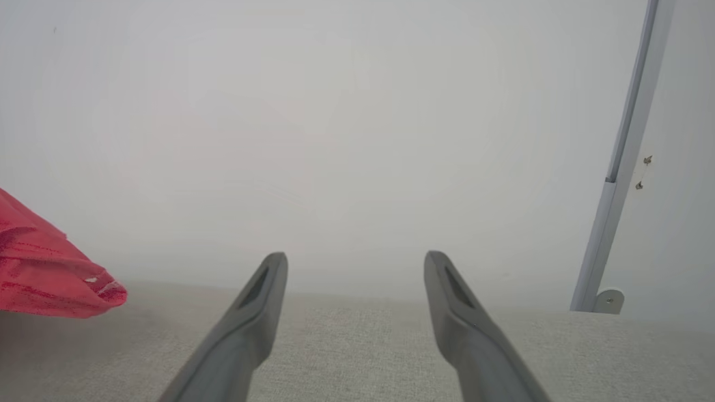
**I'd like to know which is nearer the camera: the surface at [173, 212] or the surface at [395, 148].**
The surface at [395, 148].

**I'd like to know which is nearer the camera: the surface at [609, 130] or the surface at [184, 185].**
The surface at [609, 130].

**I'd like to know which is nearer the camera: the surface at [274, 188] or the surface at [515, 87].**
The surface at [515, 87].

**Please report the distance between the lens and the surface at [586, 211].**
About 18.7 inches.

